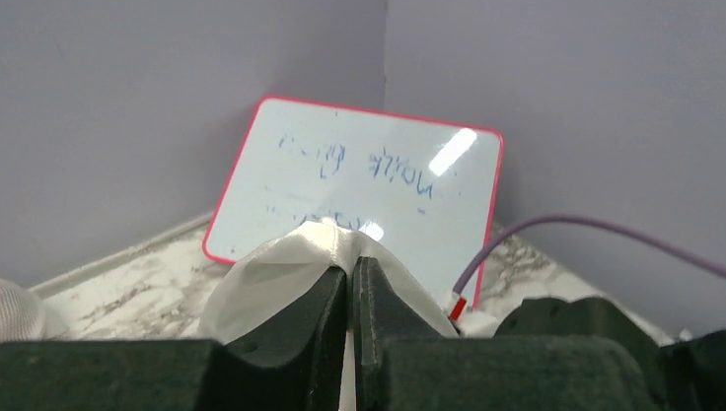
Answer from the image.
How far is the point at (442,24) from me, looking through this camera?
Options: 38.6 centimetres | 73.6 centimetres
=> 73.6 centimetres
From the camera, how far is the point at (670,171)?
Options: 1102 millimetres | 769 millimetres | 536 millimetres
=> 536 millimetres
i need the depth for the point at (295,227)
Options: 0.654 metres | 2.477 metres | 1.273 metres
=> 0.654 metres
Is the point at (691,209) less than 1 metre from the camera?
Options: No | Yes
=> Yes
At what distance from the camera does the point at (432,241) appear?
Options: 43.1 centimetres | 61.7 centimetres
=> 61.7 centimetres
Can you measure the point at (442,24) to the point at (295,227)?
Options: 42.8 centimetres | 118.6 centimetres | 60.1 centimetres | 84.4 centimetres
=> 42.8 centimetres
